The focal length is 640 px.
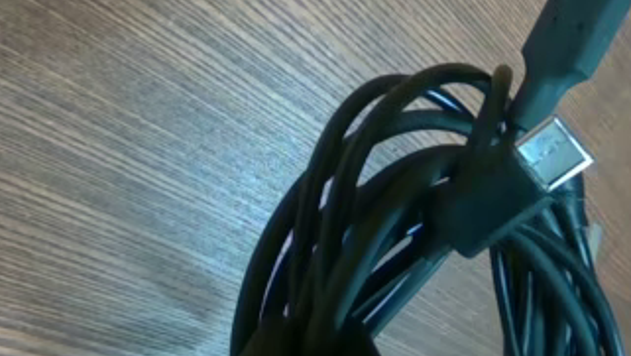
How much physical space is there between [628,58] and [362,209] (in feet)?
0.982

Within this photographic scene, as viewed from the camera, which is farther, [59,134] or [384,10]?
[384,10]

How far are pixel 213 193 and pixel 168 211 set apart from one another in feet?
0.056

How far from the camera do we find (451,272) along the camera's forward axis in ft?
1.065

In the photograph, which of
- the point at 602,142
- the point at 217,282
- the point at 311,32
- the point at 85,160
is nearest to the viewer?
the point at 85,160

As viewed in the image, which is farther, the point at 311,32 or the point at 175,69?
the point at 311,32

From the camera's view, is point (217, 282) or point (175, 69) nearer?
point (175, 69)

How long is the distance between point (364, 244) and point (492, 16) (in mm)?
207

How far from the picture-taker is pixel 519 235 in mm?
104

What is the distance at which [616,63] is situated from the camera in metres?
0.335

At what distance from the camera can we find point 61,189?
0.198m

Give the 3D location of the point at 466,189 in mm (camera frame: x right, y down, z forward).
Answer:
(24, 2, 100)

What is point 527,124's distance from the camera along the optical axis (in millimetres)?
101

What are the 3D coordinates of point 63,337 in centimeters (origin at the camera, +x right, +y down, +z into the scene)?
(-8.5, 5.3, 21.9)

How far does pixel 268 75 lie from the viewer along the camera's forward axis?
223 millimetres

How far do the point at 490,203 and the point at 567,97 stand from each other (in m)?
0.249

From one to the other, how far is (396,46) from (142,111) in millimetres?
103

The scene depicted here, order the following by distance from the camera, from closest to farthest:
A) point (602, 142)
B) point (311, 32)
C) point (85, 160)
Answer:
point (85, 160) < point (311, 32) < point (602, 142)

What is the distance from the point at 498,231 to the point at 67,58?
138mm

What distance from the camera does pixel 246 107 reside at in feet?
0.730

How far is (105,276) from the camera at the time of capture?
219 mm

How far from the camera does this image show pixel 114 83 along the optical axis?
0.194 m

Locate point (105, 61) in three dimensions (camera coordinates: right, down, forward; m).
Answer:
(-0.063, -0.035, 0.190)
